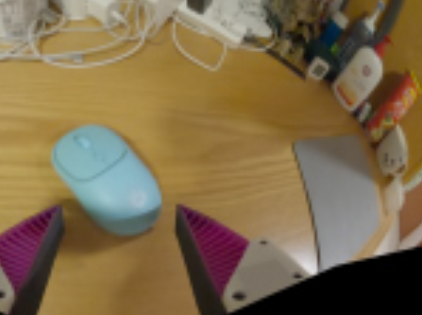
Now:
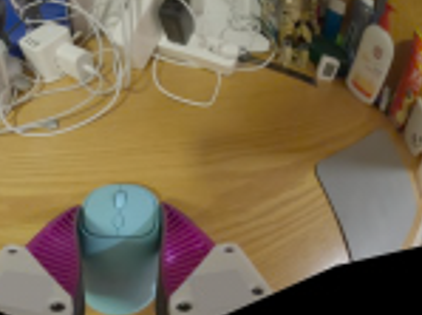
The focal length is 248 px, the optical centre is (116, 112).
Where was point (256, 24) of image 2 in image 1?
[263, 12]
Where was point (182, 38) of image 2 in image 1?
[201, 8]
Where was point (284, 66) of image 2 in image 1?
[281, 55]
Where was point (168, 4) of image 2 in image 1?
out of view
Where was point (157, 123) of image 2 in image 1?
[170, 74]
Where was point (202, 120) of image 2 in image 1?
[207, 81]
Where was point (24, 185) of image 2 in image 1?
[49, 109]
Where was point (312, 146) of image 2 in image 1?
[293, 126]
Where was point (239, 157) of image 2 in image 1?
[234, 117]
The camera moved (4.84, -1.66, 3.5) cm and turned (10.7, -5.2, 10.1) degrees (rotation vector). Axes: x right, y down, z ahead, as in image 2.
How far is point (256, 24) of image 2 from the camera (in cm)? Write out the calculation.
In image 1: (263, 12)
Lens distortion: too large to triangulate
Depth by eye: about 39.8 cm
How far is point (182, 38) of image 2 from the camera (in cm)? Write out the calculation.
In image 1: (201, 8)
Lens distortion: too large to triangulate
Depth by eye: about 33.0 cm
